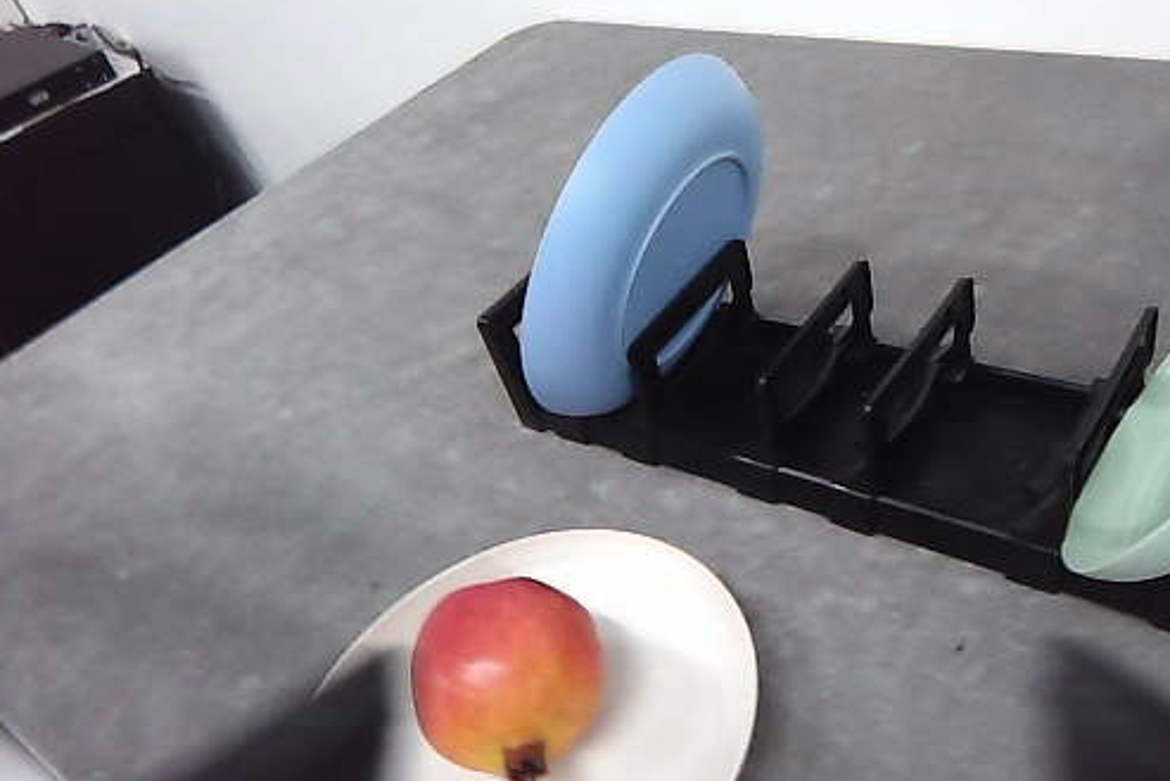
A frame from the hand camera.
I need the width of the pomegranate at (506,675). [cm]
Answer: ~7.5 cm
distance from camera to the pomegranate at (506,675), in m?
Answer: ~0.411 m
